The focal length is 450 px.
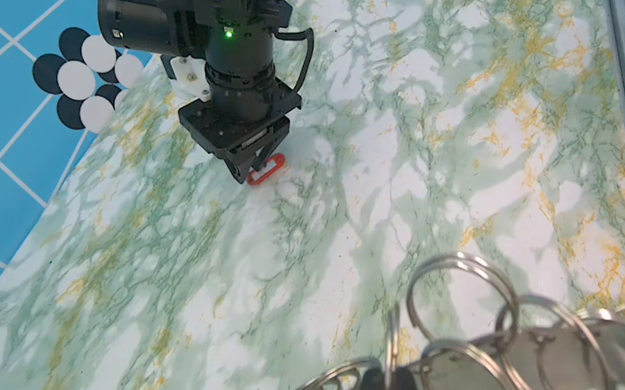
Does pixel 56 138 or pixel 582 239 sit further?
pixel 56 138

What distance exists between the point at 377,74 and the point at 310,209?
185 millimetres

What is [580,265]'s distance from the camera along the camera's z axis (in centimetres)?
32.2

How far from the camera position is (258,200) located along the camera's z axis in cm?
50.6

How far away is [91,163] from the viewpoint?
0.690 metres

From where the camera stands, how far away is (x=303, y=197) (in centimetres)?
48.1

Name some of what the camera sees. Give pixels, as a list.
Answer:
- keyring (540, 380)

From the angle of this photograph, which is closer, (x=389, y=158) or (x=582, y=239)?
(x=582, y=239)

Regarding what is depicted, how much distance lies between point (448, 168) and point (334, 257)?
13.4 cm

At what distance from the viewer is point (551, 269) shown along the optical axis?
1.087 ft

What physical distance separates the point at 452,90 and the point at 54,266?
50.3 cm

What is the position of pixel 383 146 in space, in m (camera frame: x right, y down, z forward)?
(0.079, -0.050, 0.469)

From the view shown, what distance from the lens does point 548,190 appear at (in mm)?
362

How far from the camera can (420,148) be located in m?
0.446

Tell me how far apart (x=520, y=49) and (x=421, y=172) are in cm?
18.0

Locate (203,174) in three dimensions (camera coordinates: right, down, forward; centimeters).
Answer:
(-12.5, -2.8, 57.0)

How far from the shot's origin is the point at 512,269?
345 millimetres

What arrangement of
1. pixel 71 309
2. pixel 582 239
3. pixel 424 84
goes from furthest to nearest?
pixel 71 309 > pixel 424 84 > pixel 582 239
